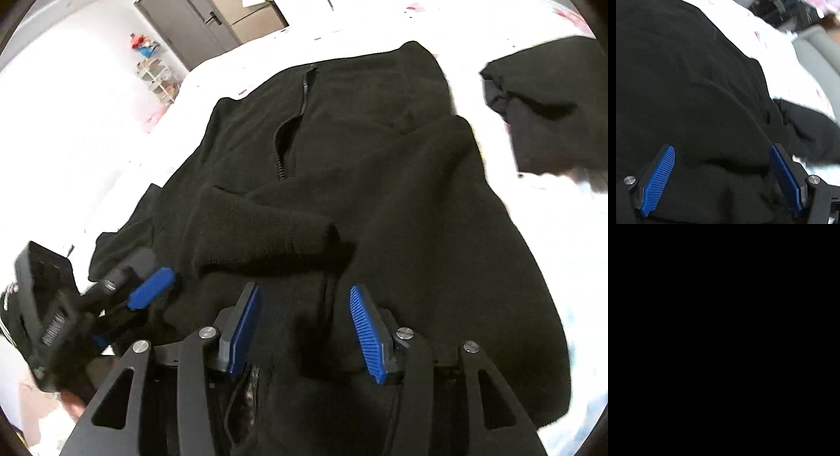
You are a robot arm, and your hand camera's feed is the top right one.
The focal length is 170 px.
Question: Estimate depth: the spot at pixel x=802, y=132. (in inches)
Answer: about 16.3 inches

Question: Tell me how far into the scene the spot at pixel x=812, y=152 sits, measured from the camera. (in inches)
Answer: about 15.8 inches

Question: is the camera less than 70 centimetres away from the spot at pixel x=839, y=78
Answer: no

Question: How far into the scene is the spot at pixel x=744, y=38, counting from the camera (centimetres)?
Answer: about 66.4 centimetres

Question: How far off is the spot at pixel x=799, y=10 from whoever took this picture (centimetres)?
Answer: about 166.6 centimetres

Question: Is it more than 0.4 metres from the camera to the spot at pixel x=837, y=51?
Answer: yes

